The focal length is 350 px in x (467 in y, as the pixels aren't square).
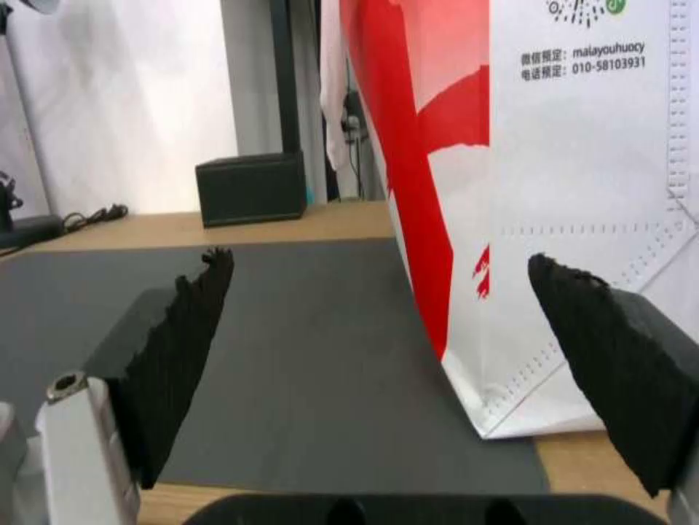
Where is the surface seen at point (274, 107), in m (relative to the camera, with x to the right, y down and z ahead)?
(-0.217, -0.332, 1.012)

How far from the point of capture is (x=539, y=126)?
0.591 ft

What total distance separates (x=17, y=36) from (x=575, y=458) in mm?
1251

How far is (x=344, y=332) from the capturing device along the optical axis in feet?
1.13

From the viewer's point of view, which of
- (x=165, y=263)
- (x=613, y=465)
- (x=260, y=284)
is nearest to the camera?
(x=613, y=465)

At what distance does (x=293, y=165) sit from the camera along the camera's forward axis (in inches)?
27.28

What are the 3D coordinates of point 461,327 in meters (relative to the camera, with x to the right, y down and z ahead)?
(0.069, 0.030, 0.217)

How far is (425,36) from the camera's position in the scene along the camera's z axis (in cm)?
20.2

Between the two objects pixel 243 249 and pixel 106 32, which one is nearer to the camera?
pixel 243 249

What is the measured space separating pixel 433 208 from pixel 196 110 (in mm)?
776

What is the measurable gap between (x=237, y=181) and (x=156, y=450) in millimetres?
660

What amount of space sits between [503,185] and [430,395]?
0.424 ft

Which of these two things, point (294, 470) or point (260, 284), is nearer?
point (294, 470)

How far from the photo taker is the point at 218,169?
69.1 cm

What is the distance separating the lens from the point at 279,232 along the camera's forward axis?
0.65 m

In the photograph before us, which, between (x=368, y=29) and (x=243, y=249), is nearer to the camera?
(x=368, y=29)

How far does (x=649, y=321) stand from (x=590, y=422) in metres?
0.16

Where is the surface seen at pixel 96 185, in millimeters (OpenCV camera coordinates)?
(-657, -149, 912)

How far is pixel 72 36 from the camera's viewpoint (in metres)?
0.84

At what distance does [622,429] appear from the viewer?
83 millimetres

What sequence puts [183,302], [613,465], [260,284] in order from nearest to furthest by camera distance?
1. [183,302]
2. [613,465]
3. [260,284]

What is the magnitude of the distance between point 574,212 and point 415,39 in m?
0.11

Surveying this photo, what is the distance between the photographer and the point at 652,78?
169 millimetres
